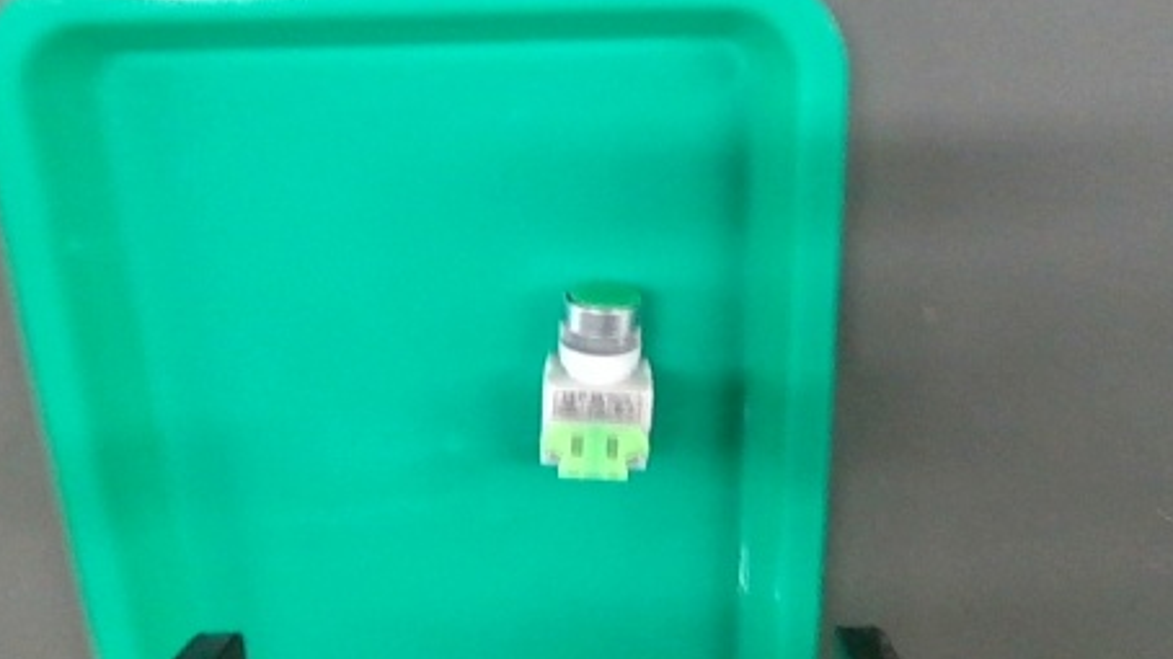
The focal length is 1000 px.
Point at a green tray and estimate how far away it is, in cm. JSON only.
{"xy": [303, 202], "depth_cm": 33.9}
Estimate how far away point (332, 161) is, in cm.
33.5
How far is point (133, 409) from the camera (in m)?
0.353
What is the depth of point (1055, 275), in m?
0.354
